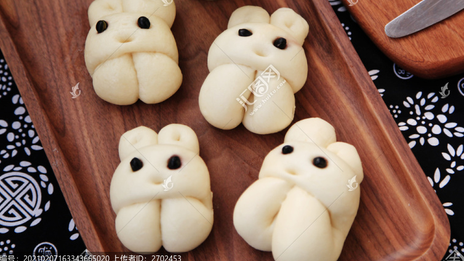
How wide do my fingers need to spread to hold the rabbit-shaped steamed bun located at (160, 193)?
8.1cm
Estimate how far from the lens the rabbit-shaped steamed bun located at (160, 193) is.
40.1cm
